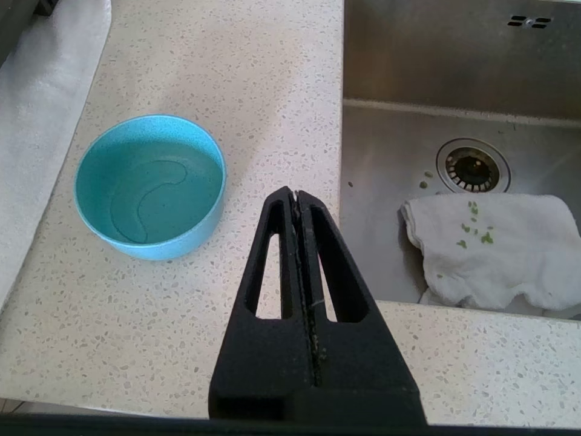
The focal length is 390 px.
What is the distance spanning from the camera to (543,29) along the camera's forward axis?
0.566m

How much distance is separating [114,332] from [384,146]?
20.73 inches

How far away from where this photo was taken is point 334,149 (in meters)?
0.375

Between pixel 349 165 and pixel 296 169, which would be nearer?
pixel 296 169

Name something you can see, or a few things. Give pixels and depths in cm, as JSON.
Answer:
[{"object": "white cloth", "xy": [498, 248], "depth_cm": 59.3}]

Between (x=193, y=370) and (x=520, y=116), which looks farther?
(x=520, y=116)

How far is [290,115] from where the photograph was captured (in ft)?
1.273

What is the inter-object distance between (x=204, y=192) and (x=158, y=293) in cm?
9.3

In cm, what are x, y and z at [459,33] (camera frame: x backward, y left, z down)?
(-57.0, -23.5, -26.0)

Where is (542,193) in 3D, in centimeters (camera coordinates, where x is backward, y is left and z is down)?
(-67.4, -41.0, -4.0)

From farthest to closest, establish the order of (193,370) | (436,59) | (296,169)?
(436,59) > (296,169) > (193,370)

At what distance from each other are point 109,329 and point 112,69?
26.8 centimetres

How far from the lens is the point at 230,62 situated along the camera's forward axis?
0.412 metres

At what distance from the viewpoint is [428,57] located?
0.609 metres

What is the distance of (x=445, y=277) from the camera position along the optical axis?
0.563 metres

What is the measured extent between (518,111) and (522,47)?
14.2 centimetres

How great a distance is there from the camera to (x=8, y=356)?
0.272 m

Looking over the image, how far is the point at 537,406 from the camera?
29.9cm
